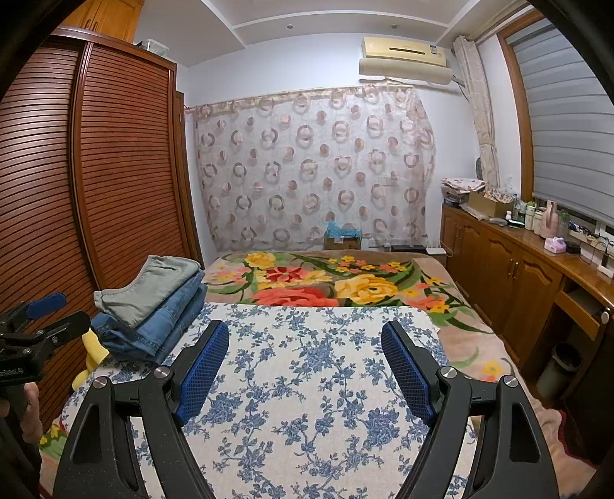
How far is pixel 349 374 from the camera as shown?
1.243ft

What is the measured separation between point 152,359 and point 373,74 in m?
2.447

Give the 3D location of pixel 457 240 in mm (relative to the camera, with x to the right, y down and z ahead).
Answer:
(1314, -96, 1895)

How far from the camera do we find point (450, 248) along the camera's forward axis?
2021mm

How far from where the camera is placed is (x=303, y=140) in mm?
2116

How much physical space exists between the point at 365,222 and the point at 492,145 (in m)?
1.449

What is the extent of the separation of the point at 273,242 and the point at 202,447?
223.1 cm

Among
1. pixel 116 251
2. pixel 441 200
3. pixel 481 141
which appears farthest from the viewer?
pixel 441 200

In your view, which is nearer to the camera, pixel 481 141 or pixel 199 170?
pixel 481 141

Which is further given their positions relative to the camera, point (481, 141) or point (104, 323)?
point (481, 141)

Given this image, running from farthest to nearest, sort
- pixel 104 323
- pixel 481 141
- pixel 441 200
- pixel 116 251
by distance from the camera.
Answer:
pixel 441 200
pixel 481 141
pixel 116 251
pixel 104 323

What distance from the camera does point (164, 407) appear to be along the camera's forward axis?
0.063m

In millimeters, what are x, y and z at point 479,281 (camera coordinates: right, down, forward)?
(1296, 214, 1532)

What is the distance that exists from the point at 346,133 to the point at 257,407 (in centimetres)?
220.2

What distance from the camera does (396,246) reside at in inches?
86.79

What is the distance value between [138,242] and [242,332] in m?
0.839

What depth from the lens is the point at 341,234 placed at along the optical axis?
2.218m

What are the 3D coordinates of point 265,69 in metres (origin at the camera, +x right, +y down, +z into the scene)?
(-0.383, -1.740, 1.911)

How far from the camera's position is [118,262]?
837mm

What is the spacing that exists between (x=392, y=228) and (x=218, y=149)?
1.846 m

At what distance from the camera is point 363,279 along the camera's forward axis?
127.8 centimetres

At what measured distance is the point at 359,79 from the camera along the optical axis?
1865 mm

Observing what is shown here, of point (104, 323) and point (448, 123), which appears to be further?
point (448, 123)
